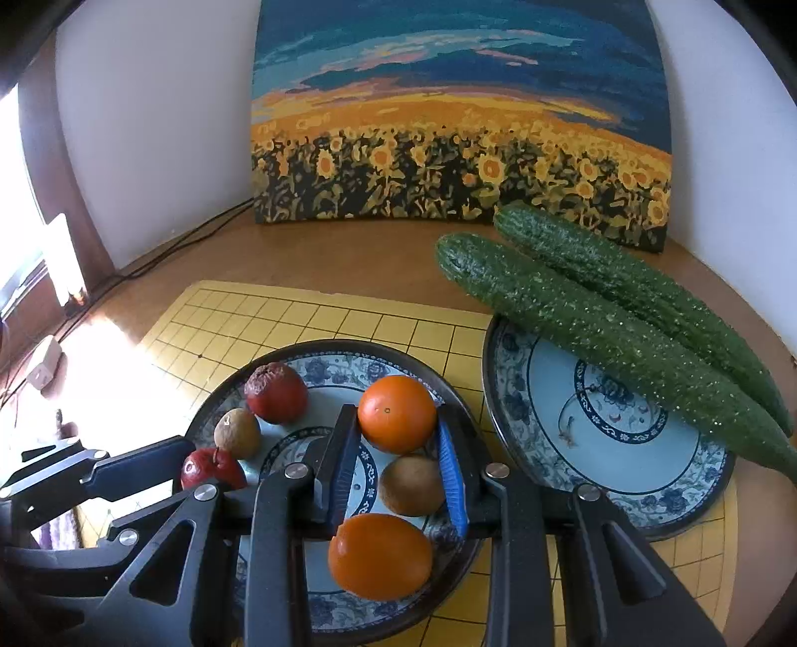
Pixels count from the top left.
Facing the camera, which way do I nudge the orange near (397, 414) so it gets nearer the small brown fruit near (236, 433), my left or right?
right
In the camera's image, would moving the small brown fruit near (236, 433) straight to the right head it toward the kiwi?
yes
If someone blew on the wrinkled red fruit near (275, 392) from the side facing the middle of the photo, which way would it drift in the image, left or right?
left
Imagine arms parked at each side of the frame. Which arm, right or left, would need to stretch more to reach the wrinkled red fruit near (275, 392)?
right
